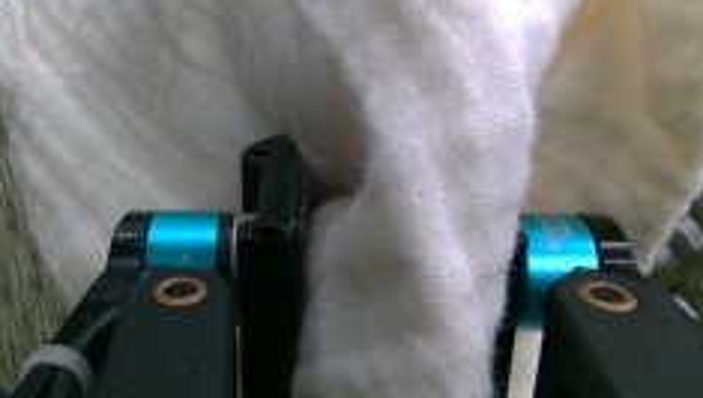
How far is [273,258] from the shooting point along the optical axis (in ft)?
0.267

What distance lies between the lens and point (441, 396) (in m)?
0.077

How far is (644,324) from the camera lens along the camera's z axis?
0.072 m

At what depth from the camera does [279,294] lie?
0.272ft

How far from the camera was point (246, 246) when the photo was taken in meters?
0.081

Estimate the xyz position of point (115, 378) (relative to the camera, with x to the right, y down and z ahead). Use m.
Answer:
(-0.022, 0.016, 0.059)

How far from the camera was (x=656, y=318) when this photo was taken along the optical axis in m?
0.074

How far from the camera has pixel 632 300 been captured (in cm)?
7.7

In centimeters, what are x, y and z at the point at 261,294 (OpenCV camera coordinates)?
(-1.2, 1.2, 8.3)

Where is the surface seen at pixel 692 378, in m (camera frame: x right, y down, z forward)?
(0.031, 0.016, 0.064)

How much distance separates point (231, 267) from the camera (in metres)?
0.084

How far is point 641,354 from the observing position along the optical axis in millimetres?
68
